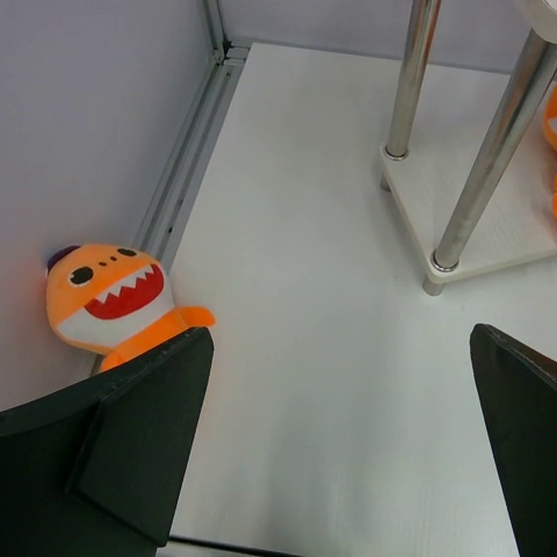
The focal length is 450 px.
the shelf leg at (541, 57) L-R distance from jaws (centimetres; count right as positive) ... 11.6
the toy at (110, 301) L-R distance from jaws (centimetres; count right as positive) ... -21.5
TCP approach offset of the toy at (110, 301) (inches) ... 6.8
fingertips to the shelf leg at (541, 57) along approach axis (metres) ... 0.185
